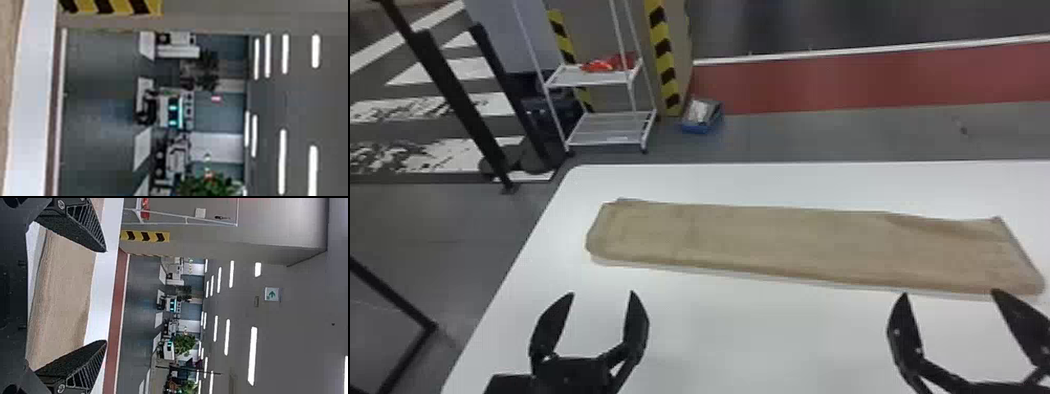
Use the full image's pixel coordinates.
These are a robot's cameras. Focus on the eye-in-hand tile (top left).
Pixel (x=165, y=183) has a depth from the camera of 952 cm.
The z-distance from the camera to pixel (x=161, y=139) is 1030 cm.
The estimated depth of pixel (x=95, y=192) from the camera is 445 cm.
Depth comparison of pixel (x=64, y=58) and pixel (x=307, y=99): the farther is pixel (x=307, y=99).
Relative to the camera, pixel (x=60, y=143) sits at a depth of 327 cm.
